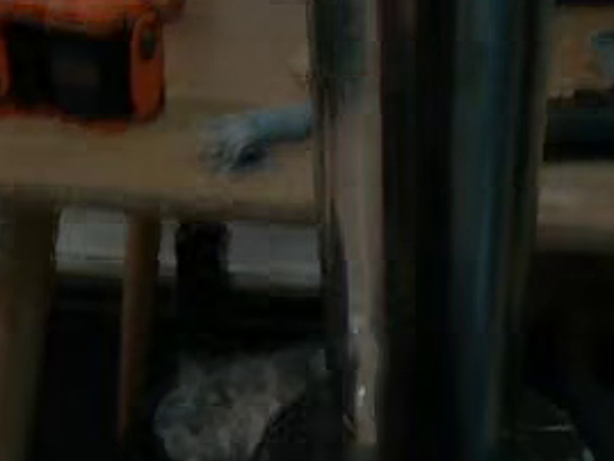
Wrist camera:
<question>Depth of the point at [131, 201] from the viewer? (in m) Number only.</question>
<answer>0.545</answer>
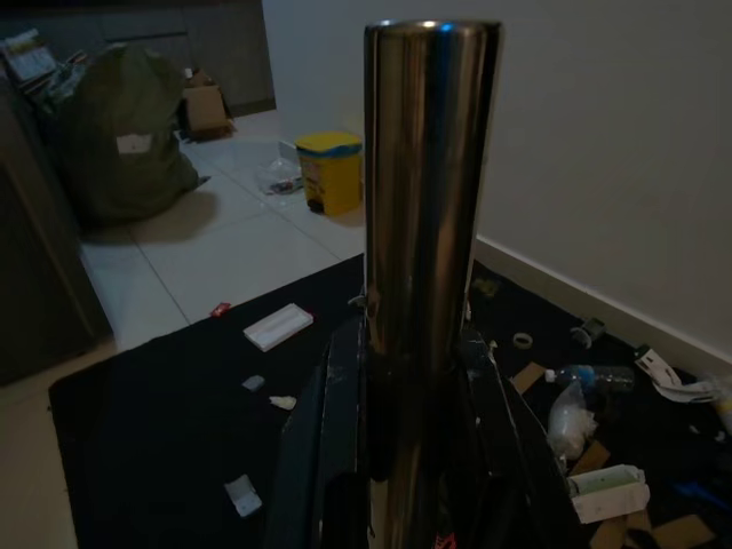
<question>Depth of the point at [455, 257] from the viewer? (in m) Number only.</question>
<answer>0.069</answer>
